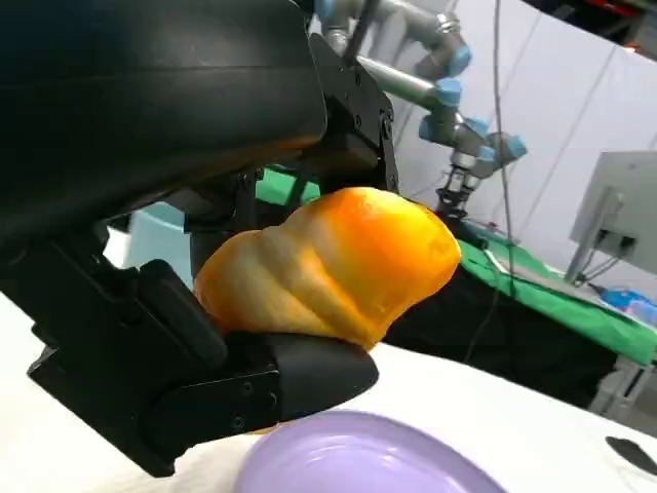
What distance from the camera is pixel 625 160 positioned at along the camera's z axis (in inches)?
50.60

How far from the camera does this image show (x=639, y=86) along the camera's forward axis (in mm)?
1777

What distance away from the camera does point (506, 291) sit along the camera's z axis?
805mm

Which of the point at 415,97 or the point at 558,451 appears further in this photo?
the point at 415,97

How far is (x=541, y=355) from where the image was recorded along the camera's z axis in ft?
2.610

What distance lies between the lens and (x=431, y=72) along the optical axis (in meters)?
1.377

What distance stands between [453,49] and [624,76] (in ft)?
3.275

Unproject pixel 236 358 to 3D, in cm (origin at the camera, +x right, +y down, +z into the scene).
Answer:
(-2.2, 2.5, 9.1)

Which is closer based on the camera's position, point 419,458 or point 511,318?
point 419,458

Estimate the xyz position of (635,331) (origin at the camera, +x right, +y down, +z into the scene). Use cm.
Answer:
(56.9, 15.7, 75.3)

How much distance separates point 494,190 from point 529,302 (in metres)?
1.199

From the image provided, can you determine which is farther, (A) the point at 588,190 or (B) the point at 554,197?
(B) the point at 554,197

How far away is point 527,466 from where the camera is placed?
13.93 inches

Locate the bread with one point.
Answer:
[334,264]

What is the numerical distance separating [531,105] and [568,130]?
0.211 meters

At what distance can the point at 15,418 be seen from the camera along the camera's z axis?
0.217 metres

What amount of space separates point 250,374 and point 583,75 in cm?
219.6

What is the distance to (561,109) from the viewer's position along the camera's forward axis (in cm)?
182.6
